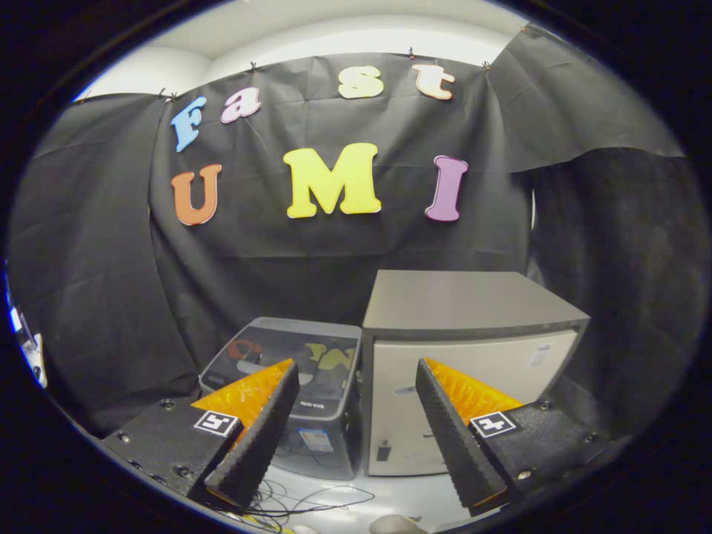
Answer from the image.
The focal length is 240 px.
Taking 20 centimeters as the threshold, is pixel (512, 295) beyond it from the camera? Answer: Yes
